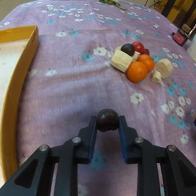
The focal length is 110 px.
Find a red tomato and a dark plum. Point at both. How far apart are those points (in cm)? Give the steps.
Red tomato: at (138, 47), depth ≈ 20.4 cm
Dark plum: at (107, 121), depth ≈ 10.9 cm
Difference in the image plane ≈ 13.5 cm
Depth difference = 20.4 − 10.9 = 9.5 cm
Straight-line distance = √(difference in the image plane² + depth difference²) = √(13.5² + 9.5²) = 16.5 cm
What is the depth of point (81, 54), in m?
0.191
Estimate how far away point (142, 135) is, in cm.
14.1
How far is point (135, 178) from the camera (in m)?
0.109
